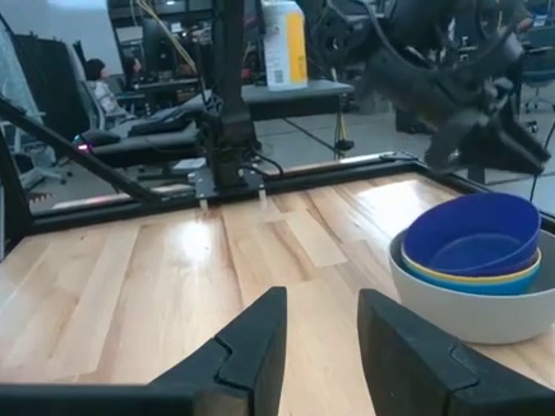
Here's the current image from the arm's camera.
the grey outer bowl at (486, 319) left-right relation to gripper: right
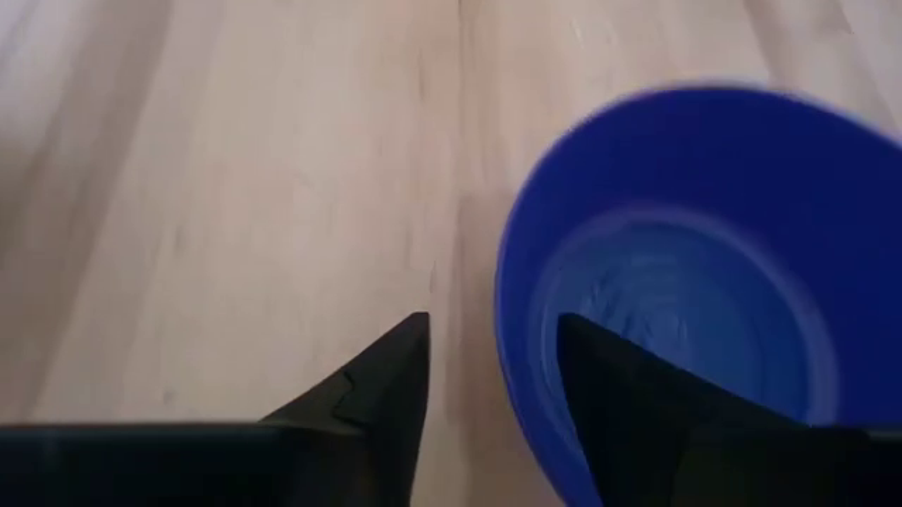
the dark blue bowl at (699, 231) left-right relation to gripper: right
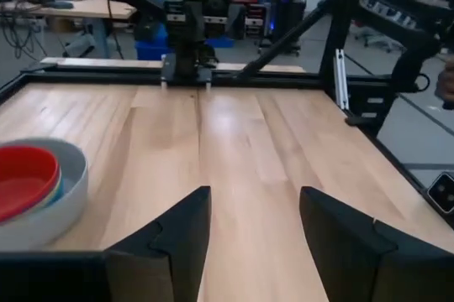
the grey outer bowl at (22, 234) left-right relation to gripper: left
